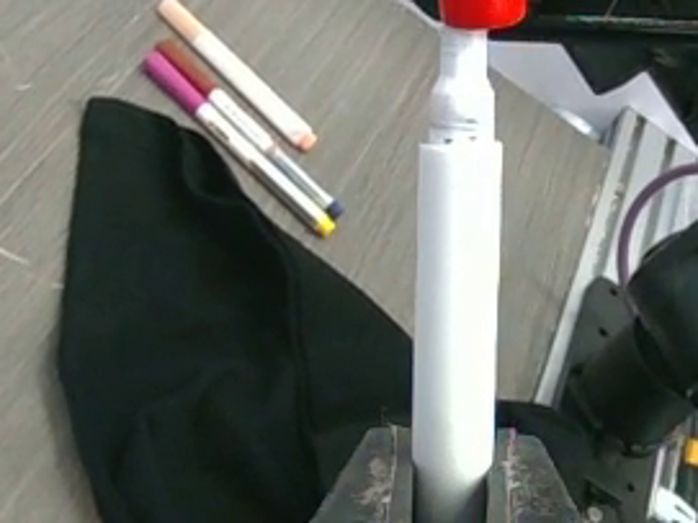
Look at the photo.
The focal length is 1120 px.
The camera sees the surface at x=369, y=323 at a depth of 56.2 centimeters.
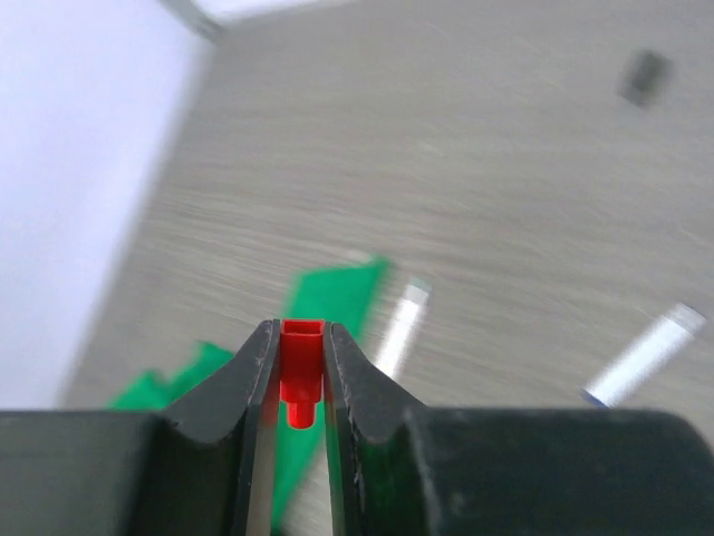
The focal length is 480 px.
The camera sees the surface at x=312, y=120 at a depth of 57.2 centimeters.
